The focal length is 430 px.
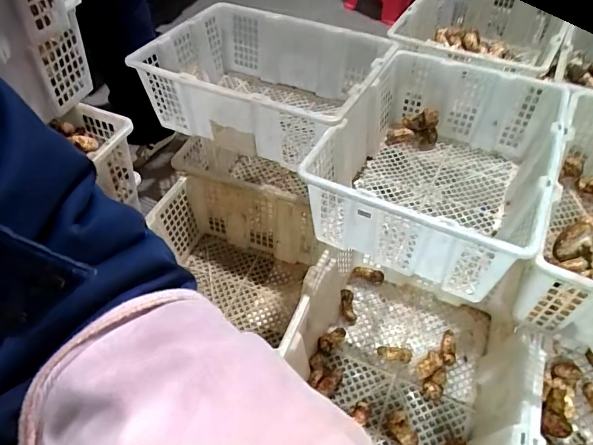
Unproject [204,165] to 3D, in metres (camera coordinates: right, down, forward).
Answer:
(-0.223, -0.139, 1.036)

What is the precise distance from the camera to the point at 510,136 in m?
0.92

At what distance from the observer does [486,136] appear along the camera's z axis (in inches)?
36.92

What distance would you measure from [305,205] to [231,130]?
22.2cm

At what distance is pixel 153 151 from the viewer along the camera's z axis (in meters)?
1.19

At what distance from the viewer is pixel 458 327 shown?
853mm

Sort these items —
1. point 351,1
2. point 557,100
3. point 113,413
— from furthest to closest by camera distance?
point 351,1 > point 557,100 > point 113,413

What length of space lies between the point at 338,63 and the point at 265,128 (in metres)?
0.26

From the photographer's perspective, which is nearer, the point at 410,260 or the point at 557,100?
the point at 410,260

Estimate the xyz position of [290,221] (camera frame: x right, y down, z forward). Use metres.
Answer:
(-0.013, -0.002, 0.886)

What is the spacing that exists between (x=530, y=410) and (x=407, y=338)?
0.27m

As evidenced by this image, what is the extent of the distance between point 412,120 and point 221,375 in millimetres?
872

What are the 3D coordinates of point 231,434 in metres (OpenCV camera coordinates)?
(-0.025, 0.080, 0.163)

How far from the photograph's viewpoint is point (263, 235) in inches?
37.16

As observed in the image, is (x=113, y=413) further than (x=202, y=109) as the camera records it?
No

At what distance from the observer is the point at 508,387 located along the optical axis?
2.153 feet

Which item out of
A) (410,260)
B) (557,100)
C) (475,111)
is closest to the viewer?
(410,260)

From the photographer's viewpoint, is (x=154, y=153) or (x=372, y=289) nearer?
(x=372, y=289)

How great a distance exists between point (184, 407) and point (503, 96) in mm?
902

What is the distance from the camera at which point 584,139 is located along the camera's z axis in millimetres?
857

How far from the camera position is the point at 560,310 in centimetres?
60.1

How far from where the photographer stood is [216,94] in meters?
0.81

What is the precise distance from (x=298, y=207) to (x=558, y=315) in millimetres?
470
